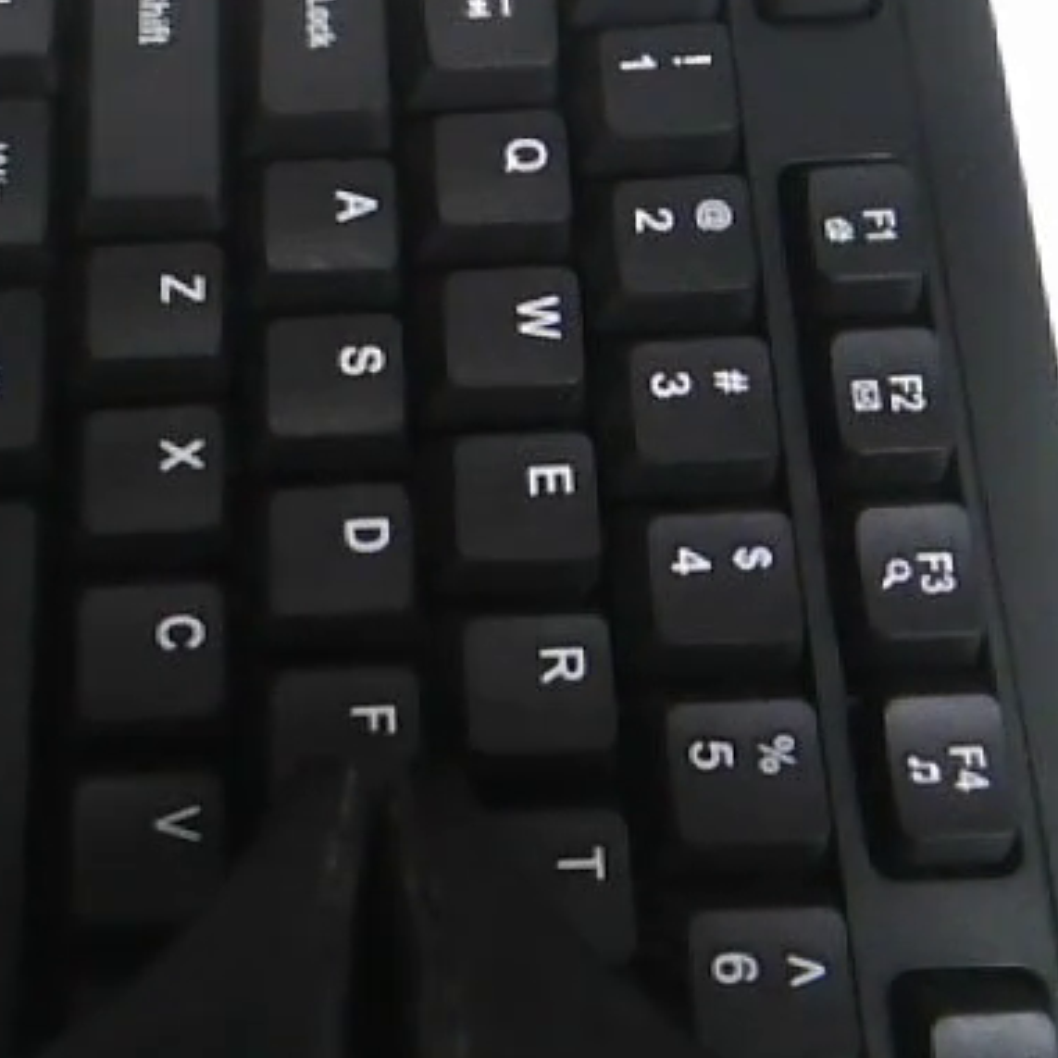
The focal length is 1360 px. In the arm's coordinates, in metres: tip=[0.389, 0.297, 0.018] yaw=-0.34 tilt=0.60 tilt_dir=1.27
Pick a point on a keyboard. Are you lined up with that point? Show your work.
Keyboard: at (484, 354)
Spot straight below the gripper: (373, 929)
Gap right in the picture ≈ 0.011 m
Gap up in the picture ≈ 0.059 m
Picture right, in the arm's axes = (cos(yaw), sin(yaw)) = (cos(-0.34), sin(-0.34)) = (0.943, -0.333)
Picture up, in the arm's axes = (-sin(yaw), cos(yaw)) = (0.333, 0.943)
Move = gap right × picture right + gap up × picture up = 0.011 × (0.943, -0.333) + 0.059 × (0.333, 0.943) = (0.030, 0.052) m
Goal = tip + move = (0.389, 0.297) + (0.030, 0.052) = (0.419, 0.349) m
Distance to move = √(0.030² + 0.052²) = 0.060 m
Lined up (within 0.02 m)? 0.060 ≥ 0.02, so no
